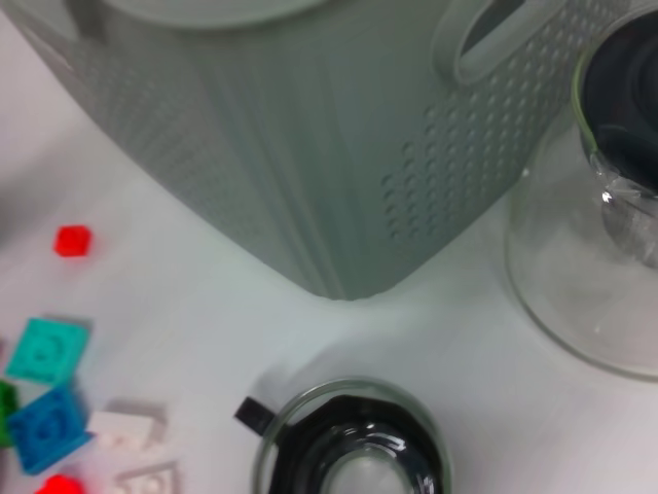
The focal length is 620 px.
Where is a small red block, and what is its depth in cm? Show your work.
Position in the image: (74, 239)
Opposite edges: (72, 225), (72, 256)
Apparent size = 256 - 225 = 31 px
Physical size: about 1.9 cm
Distance = focal length * physical size / apparent size = 620 * 1.9 / 31 = 38.0 cm
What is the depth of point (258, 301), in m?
0.328
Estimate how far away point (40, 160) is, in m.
0.410
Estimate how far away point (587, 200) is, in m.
0.312
